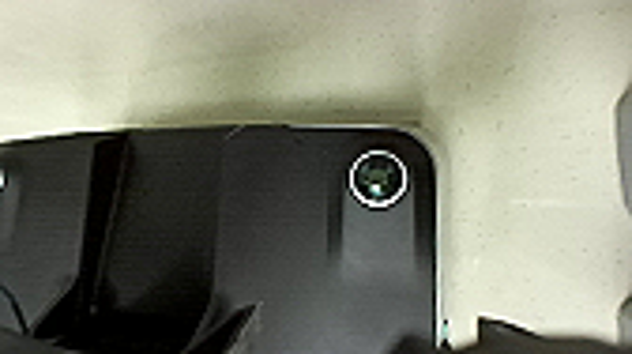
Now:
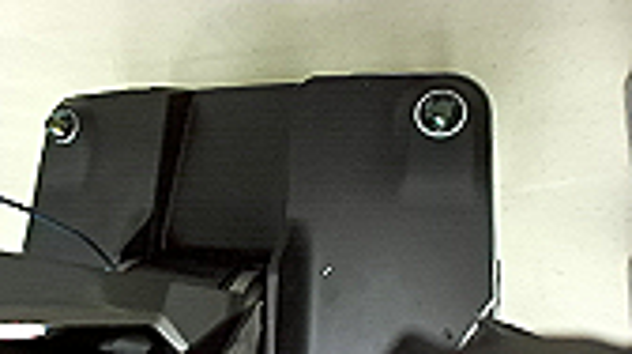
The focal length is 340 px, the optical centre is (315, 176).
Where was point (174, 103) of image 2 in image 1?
[101, 152]
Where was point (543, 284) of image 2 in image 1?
hidden
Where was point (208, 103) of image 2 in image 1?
[144, 143]
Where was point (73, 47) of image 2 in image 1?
[31, 67]
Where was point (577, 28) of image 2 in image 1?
[562, 43]
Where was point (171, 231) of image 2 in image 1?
[103, 290]
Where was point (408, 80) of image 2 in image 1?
[345, 134]
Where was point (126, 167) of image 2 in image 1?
[51, 224]
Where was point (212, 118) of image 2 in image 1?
[146, 165]
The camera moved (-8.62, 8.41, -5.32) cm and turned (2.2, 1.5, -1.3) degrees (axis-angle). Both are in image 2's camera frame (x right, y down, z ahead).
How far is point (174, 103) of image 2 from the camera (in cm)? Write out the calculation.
Match in image 1: (101, 152)
Lens distortion: small
With the camera's turn undone = (101, 152) rotated by (-2.2, -1.5, 1.3) degrees = (89, 160)
Disparity in x = 89 - 174 = -85 px
Pixels from centre = 89 - 315 = -226 px
Depth = (focal length * move right - pixels from centre * move ahead) / disparity = (340 * (-8.62) - (-226) * (-5.32)) / (-85) = (-2930.8 - 1202.32) / (-85) = -4133.12 / (-85) = 48.6 cm
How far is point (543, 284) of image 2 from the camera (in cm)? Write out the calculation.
Match in image 1: hidden, so can't triangulate
Depth: about 57.6 cm
